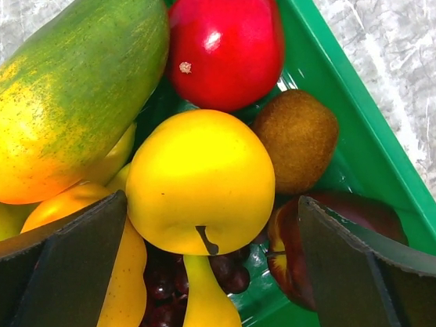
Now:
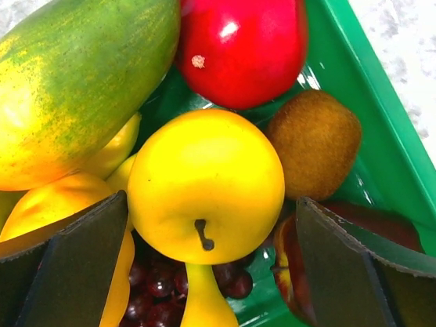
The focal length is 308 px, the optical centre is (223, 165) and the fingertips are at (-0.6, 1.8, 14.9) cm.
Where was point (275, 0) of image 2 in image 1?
[253, 10]
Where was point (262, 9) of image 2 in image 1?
[241, 18]
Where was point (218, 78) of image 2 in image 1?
[205, 81]
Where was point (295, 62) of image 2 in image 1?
[274, 66]
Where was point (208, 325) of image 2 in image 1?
[211, 323]
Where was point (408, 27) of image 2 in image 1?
[374, 32]
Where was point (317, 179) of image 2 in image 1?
[299, 171]
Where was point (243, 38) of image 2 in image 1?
[225, 45]
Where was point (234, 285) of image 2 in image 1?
[233, 279]
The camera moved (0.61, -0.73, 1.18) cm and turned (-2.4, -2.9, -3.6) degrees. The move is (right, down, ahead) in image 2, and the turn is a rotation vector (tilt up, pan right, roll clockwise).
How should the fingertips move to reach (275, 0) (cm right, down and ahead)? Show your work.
In image 1: (253, 10)
Lens distortion: small
Corrected for the turn = (253, 10) rotated by (2.4, 2.9, 3.6) degrees = (280, -5)
Parallax in x = 280 - 275 = 5 px, too small to triangulate
Depth by eye ≈ 13.9 cm
Right of the camera = (x - centre x) · depth / focal length = (275 - 223) · 13.9 / 308 = 2.3 cm
Down from the camera = (y - centre y) · depth / focal length = (0 - 165) · 13.9 / 308 = -7.4 cm
From the fingertips = (right, down, depth) - fingertips = (2.3, -7.4, 13.9) - (-0.6, 1.8, 14.9) = (2.9, -9.2, -1.0) cm
Between the fingers? no
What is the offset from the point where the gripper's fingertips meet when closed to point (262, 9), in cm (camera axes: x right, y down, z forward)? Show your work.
In image 1: (241, 18)
Lens distortion: small
Corrected for the turn = (241, 18) rotated by (2.4, 2.9, 3.6) degrees = (267, 3)
Parallax in y = 3 - 9 = -6 px, too small to triangulate
Depth by eye ≈ 13.8 cm
Right of the camera = (x - centre x) · depth / focal length = (262 - 223) · 13.8 / 308 = 1.7 cm
Down from the camera = (y - centre y) · depth / focal length = (9 - 165) · 13.8 / 308 = -7.0 cm
From the fingertips = (right, down, depth) - fingertips = (1.7, -7.0, 13.8) - (-0.6, 1.8, 14.9) = (2.3, -8.8, -1.1) cm
Between the fingers? no
